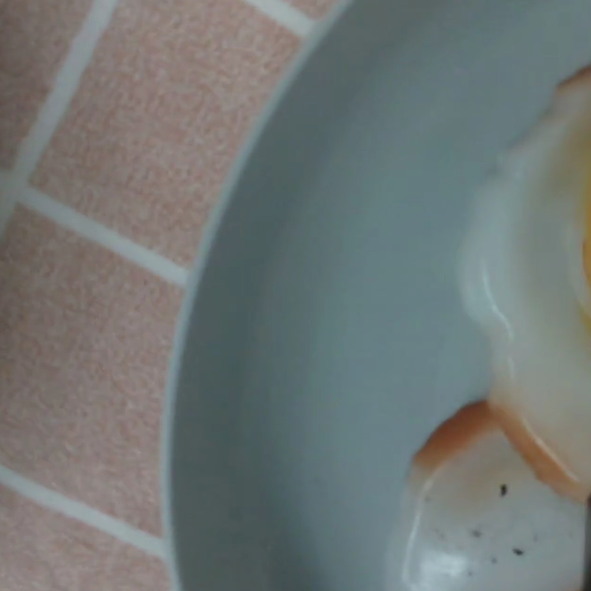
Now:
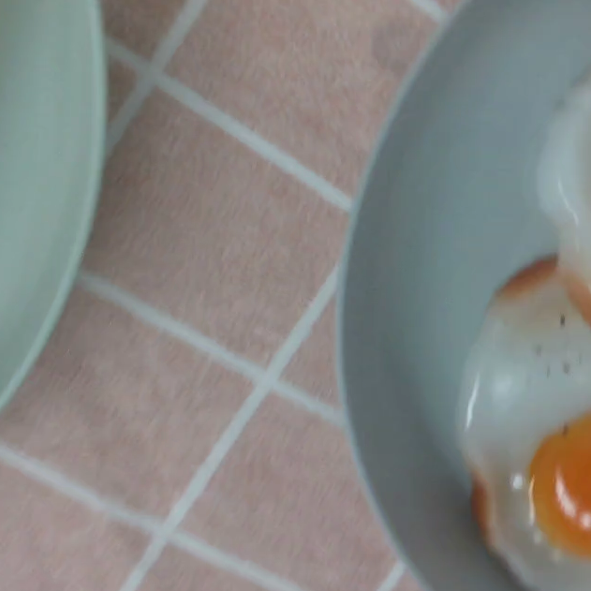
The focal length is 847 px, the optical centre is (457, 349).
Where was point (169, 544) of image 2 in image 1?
out of view
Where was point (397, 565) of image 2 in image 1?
out of view
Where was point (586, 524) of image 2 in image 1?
out of view
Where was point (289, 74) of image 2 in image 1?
[192, 175]
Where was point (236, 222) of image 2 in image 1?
[139, 365]
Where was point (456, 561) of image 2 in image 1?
out of view
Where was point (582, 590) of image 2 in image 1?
out of view
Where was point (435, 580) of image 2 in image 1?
out of view
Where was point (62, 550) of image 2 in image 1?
out of view
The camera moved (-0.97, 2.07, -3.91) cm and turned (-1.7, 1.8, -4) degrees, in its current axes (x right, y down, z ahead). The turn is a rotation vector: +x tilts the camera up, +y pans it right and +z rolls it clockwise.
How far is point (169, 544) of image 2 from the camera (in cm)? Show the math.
In image 1: out of view, so can't triangulate
Estimated depth ≈ 18.7 cm
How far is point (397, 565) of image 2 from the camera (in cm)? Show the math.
In image 1: out of view, so can't triangulate
Estimated depth ≈ 19.8 cm
